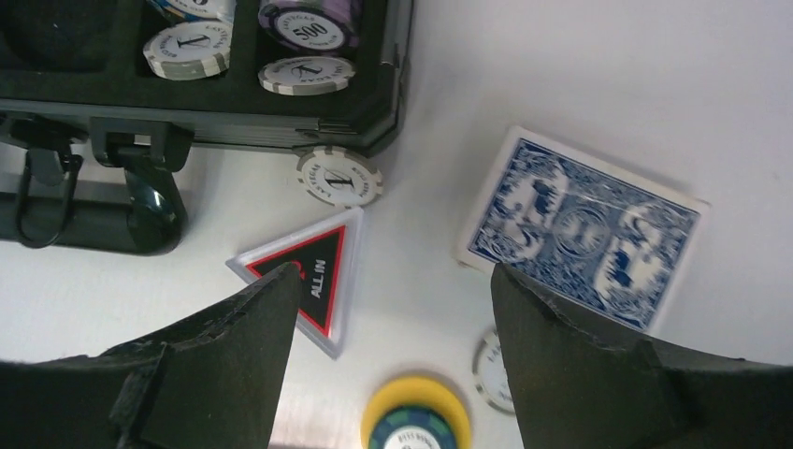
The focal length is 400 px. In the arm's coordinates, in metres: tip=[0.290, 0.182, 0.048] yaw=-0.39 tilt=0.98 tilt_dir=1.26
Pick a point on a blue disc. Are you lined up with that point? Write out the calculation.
Blue disc: pixel (411, 427)
Where the gripper would land if it went straight down: (407, 267)
Error right in the image ≈ 0.003 m
Error up in the image ≈ -0.070 m
Image right, in the arm's axes = (cos(yaw), sin(yaw)) = (cos(-0.39), sin(-0.39)) = (0.925, -0.380)
Image up, in the arm's axes = (-sin(yaw), cos(yaw)) = (0.380, 0.925)
Move = error right × image right + error up × image up = 0.003 × (0.925, -0.380) + (-0.070) × (0.380, 0.925) = (-0.024, -0.066) m
Target = tip + move = (0.290, 0.182) + (-0.024, -0.066) = (0.266, 0.116) m
Distance to move = √((-0.024)² + (-0.066)²) = 0.070 m
Lined up (within 0.02 m)? 0.070 ≥ 0.02, so no
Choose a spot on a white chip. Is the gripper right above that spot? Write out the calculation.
White chip: pixel (307, 75)
Where the gripper would land if it went straight down: (407, 267)
Error right in the image ≈ -0.034 m
Error up in the image ≈ 0.076 m
Image right, in the arm's axes = (cos(yaw), sin(yaw)) = (cos(-0.39), sin(-0.39)) = (0.925, -0.380)
Image up, in the arm's axes = (-sin(yaw), cos(yaw)) = (0.380, 0.925)
Move = error right × image right + error up × image up = -0.034 × (0.925, -0.380) + 0.076 × (0.380, 0.925) = (-0.003, 0.083) m
Target = tip + move = (0.290, 0.182) + (-0.003, 0.083) = (0.287, 0.265) m
Distance to move = √((-0.003)² + 0.083²) = 0.083 m
Lined up (within 0.02 m)? 0.083 ≥ 0.02, so no
